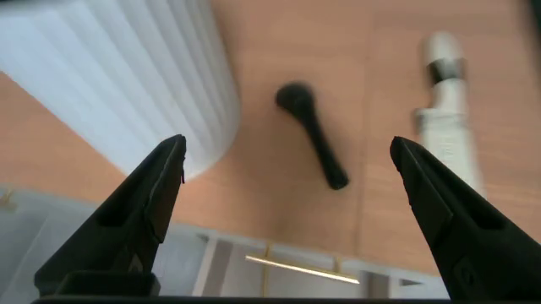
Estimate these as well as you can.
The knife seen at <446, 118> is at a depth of 28.7cm.
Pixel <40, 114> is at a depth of 37.8cm.
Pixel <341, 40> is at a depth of 41.4cm.
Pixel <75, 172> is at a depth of 32.3cm.
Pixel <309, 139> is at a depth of 32.0cm.
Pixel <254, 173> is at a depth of 30.5cm.
